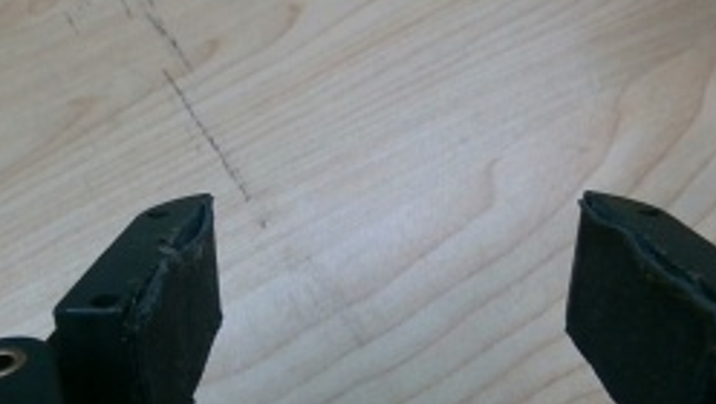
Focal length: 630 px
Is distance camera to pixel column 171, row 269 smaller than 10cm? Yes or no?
Yes

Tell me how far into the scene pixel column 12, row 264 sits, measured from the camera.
0.182m

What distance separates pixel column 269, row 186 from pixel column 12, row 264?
0.079m

